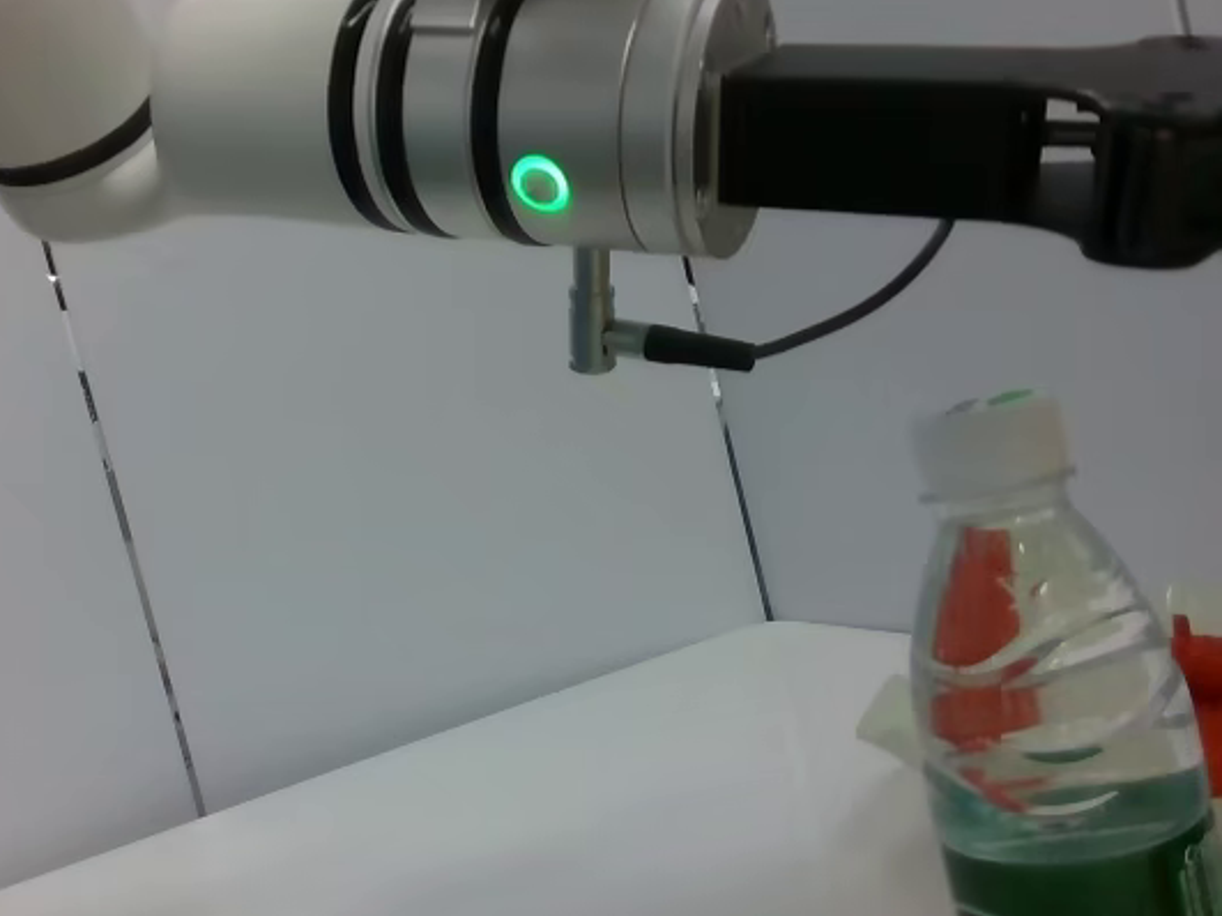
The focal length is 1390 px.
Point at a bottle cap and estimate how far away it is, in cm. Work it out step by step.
Pixel: (995, 445)
Edges: (980, 401), (1001, 491)
Apparent size = √((1001 - 980)² + (491 - 401)²) = 92 px
Real size ≈ 2.0 cm
Depth = focal length × real size / apparent size = 1390 × 2.0 / 92 = 30.2 cm
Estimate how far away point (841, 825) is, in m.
0.575
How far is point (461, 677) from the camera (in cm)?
91.1
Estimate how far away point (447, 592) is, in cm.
90.8
